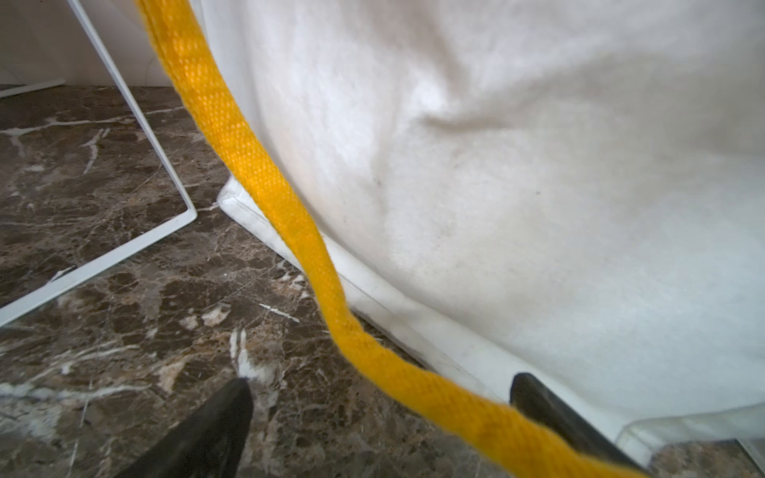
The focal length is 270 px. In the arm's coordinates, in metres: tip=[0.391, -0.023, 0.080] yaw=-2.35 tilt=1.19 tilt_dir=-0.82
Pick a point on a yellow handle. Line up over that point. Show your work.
Yellow handle: pixel (519, 443)
Where the gripper would land: (366, 425)
Offset right in the image ≈ 0.039 m
Offset up in the image ≈ -0.017 m
Image right, in the arm's axes = (cos(yaw), sin(yaw)) = (cos(-2.35), sin(-2.35)) = (-0.703, -0.711)
Image up, in the arm's axes = (-sin(yaw), cos(yaw)) = (0.711, -0.703)
Move = offset right × image right + offset up × image up = 0.039 × (-0.703, -0.711) + (-0.017) × (0.711, -0.703) = (-0.040, -0.016) m
New position = tip + move = (0.391, -0.023) + (-0.040, -0.016) = (0.351, -0.039) m
Length of the move = √((-0.040)² + (-0.016)²) = 0.043 m
Lined up before the move (within 0.02 m)? 0.043 ≥ 0.02, so no
